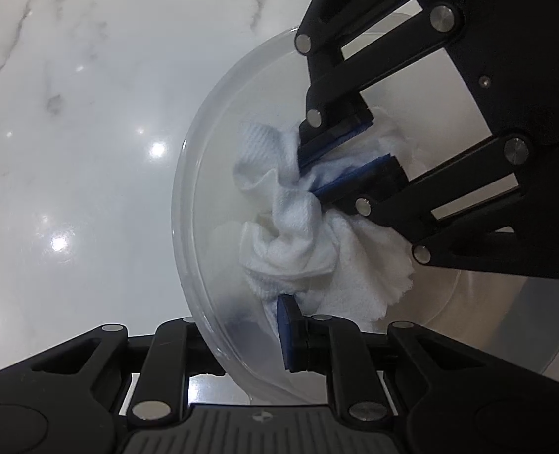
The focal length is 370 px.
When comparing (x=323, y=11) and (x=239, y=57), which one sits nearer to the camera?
(x=323, y=11)

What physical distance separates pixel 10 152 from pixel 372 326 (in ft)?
0.79

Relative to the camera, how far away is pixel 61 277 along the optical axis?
6.77 inches

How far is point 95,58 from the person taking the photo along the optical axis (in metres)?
0.22

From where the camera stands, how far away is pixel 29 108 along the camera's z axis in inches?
8.24

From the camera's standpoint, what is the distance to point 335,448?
5.3 cm

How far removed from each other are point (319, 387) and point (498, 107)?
0.12 m

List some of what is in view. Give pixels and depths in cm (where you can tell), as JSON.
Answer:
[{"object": "crumpled white paper towel", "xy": [288, 232]}, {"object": "marble counter", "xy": [55, 133], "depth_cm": 20.2}, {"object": "clear plastic bowl", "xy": [183, 182]}]

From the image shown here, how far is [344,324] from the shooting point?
99mm

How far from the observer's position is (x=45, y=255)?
6.89 inches

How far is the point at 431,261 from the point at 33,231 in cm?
20.1

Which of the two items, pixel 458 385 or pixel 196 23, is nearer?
pixel 458 385

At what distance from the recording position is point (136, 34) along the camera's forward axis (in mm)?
230

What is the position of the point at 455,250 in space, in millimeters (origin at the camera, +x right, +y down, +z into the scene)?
(55, 8, 106)

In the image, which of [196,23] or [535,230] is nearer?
[535,230]

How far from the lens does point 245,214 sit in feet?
0.50

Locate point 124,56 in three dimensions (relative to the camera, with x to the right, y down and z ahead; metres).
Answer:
(-0.107, -0.119, 0.223)

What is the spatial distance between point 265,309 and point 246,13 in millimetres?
207
